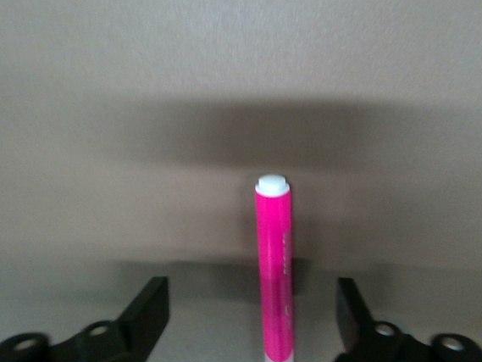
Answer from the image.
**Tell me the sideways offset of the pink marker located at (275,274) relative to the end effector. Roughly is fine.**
0.01 m to the right.

